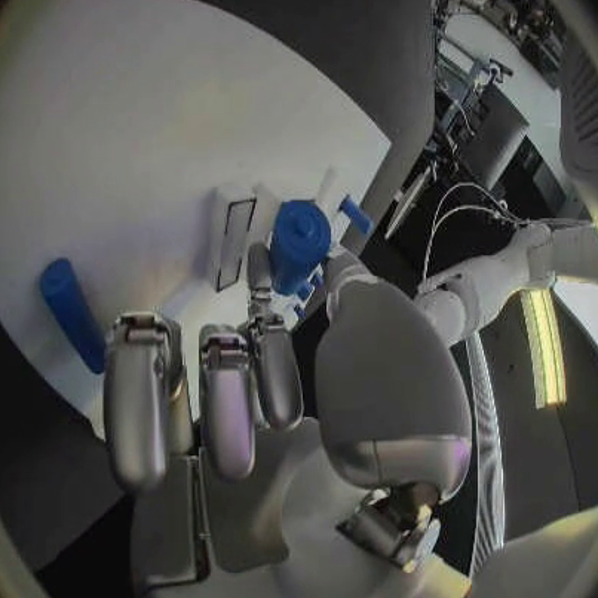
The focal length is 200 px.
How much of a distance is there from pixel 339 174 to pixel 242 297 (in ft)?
0.443

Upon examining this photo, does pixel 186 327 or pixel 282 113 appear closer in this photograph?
pixel 282 113

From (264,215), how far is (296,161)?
4.3 centimetres

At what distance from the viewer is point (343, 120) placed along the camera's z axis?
0.443 feet

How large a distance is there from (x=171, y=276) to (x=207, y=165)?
5.4 cm

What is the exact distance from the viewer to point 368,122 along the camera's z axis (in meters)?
0.164

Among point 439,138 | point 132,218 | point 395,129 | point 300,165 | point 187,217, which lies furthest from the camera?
point 439,138

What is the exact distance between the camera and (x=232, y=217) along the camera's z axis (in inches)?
3.77

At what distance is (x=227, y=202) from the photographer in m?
0.089

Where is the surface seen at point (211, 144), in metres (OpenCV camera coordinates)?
(-0.039, -0.056, 0.075)

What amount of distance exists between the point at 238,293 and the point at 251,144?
4.09 inches

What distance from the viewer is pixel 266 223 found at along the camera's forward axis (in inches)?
4.75

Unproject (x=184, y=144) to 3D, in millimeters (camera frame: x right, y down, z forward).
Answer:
(-47, -51, 65)

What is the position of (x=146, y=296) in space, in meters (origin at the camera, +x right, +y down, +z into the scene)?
(-0.084, -0.002, 0.091)

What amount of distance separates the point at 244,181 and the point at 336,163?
4.00 inches

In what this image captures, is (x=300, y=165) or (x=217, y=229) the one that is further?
(x=300, y=165)

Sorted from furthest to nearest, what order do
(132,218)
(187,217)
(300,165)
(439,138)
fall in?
1. (439,138)
2. (300,165)
3. (187,217)
4. (132,218)

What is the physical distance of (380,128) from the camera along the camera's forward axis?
0.196 metres

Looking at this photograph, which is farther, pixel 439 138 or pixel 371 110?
pixel 439 138

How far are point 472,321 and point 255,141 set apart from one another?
14.64 inches

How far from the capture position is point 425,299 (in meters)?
0.289

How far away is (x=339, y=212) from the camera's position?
23.5 cm

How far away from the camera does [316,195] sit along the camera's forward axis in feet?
0.572
